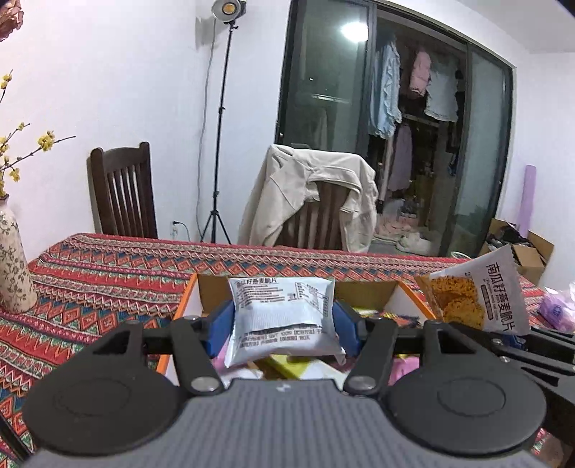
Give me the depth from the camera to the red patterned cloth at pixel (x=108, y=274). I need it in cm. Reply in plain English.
That's 45.1 centimetres.

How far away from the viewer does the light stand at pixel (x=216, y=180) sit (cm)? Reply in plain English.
Estimated at 173.2 centimetres.

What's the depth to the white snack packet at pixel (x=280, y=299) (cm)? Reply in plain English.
Roughly 13.8 centimetres from the viewpoint.

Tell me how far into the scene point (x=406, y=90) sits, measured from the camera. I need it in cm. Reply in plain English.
The camera is 230.1 centimetres from point (x=406, y=90).

